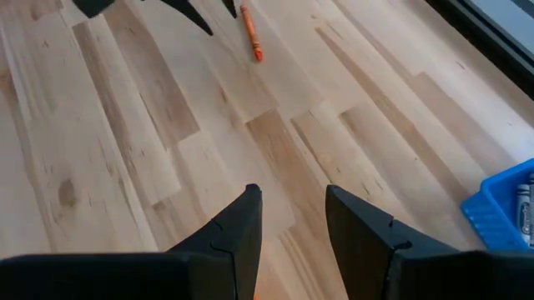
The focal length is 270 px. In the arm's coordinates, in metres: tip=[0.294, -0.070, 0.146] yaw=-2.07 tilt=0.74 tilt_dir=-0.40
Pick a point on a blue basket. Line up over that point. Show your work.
Blue basket: pixel (488, 208)
Going straight down, the gripper lands at: (298, 230)
Offset right in the image ≈ 0.147 m
Offset up in the image ≈ 0.012 m
Image right, in the arm's axes = (cos(yaw), sin(yaw)) = (cos(-2.07), sin(-2.07)) = (-0.479, -0.878)
Image up, in the arm's axes = (-sin(yaw), cos(yaw)) = (0.878, -0.479)
Move = offset right × image right + offset up × image up = 0.147 × (-0.479, -0.878) + 0.012 × (0.878, -0.479) = (-0.060, -0.135) m
Target = tip + move = (0.294, -0.070) + (-0.060, -0.135) = (0.234, -0.205) m
Distance to move = √((-0.060)² + (-0.135)²) = 0.148 m
Lined up already (within 0.02 m)? 0.148 ≥ 0.02, so no
